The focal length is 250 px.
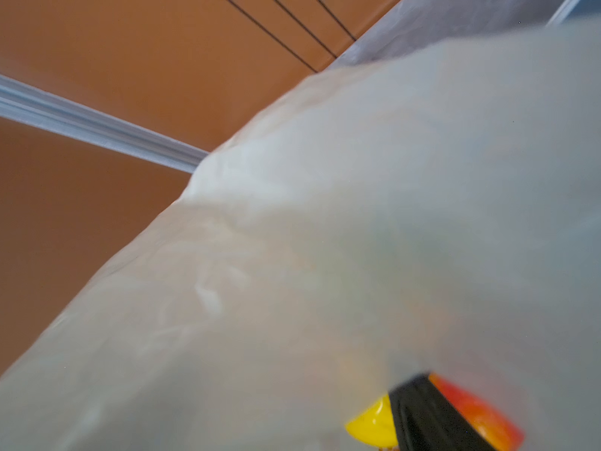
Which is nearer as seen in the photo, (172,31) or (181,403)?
(181,403)

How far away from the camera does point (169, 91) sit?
428 mm

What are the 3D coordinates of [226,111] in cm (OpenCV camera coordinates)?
(-14.3, -20.5, 47.6)

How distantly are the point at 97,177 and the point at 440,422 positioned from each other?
594 millimetres

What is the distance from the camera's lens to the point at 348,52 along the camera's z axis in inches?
13.34

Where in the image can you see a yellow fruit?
(369, 426)

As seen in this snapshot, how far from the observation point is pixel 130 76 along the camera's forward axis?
39.3 centimetres

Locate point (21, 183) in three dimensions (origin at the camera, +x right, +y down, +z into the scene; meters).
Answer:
(-0.448, -0.064, 0.394)

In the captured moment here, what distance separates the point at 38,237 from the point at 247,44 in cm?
43.3

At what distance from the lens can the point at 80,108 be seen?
44.2 centimetres

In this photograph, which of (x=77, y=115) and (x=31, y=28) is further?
(x=77, y=115)

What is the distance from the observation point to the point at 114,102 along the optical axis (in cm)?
44.1

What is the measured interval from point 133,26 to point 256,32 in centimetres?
16.2

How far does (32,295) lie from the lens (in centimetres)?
37.9

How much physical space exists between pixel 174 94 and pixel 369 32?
0.33 metres

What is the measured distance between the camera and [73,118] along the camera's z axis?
17.42 inches

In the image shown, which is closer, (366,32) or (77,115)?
(366,32)

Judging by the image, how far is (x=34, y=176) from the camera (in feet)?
1.33
